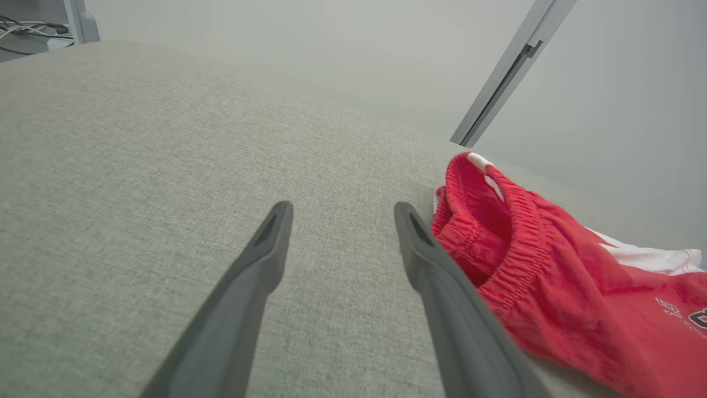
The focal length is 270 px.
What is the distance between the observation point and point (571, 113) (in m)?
0.596

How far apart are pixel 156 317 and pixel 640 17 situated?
818 mm

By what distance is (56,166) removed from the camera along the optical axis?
0.164 metres

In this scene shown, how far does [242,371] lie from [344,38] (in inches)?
25.17

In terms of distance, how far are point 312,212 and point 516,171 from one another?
30.9cm

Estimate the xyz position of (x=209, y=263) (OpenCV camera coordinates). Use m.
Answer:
(-0.079, 0.040, 0.147)

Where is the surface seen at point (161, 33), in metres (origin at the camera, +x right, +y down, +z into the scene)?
(-0.474, -0.384, 0.647)

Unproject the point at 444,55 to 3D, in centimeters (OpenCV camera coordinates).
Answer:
(19.2, -28.5, 57.1)

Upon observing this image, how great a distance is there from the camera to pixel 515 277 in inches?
5.57

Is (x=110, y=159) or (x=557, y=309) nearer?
(x=557, y=309)

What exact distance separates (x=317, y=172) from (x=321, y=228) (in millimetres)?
59

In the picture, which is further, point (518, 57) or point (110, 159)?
point (518, 57)

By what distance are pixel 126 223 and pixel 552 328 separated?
243 mm

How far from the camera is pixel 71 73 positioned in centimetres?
24.9

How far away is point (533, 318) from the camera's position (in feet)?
0.459

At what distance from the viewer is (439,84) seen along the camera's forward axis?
1.995 feet

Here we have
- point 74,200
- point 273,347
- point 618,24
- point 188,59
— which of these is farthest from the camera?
point 618,24

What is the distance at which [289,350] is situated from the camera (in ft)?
0.422

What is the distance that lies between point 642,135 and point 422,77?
52.5cm

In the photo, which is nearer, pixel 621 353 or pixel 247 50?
pixel 621 353

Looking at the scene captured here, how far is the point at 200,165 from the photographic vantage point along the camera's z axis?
197 mm

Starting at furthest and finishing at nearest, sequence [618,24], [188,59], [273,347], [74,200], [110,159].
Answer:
1. [618,24]
2. [188,59]
3. [110,159]
4. [74,200]
5. [273,347]

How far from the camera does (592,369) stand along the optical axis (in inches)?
5.56
